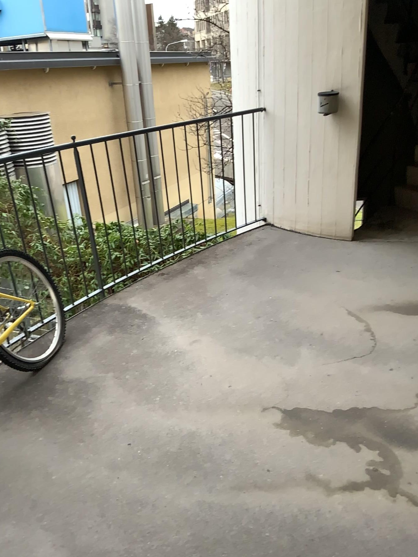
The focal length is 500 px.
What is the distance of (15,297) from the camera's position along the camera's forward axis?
2.70 metres

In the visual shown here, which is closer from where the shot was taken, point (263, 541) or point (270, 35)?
point (263, 541)

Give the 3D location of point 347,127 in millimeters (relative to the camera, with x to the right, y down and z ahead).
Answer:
(1067, -1164, 3818)

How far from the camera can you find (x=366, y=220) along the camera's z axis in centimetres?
464

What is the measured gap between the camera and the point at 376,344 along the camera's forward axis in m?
2.64

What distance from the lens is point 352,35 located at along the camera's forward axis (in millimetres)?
3533

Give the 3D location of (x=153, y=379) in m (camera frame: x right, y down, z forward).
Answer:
(-0.27, 0.49, 2.43)

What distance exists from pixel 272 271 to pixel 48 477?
2.16 meters

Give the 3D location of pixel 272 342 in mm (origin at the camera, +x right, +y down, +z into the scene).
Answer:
(345, 344, 2703)

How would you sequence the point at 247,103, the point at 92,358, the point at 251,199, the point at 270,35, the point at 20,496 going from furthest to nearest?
the point at 251,199 → the point at 247,103 → the point at 270,35 → the point at 92,358 → the point at 20,496

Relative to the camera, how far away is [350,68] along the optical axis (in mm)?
3651

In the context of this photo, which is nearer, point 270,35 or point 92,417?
point 92,417

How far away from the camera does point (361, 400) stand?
222 cm

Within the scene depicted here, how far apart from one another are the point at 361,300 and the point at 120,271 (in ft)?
5.35

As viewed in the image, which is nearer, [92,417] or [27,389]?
[92,417]

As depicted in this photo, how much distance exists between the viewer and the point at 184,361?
8.43ft

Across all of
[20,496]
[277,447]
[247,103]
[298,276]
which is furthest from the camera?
[247,103]

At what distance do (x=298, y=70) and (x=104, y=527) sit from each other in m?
3.40

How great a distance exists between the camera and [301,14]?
3658 mm

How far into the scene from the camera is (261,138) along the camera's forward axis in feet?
14.9

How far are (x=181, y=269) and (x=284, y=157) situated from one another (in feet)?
4.46

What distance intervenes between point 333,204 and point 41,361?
2.60m

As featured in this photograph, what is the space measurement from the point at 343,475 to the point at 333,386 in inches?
21.5
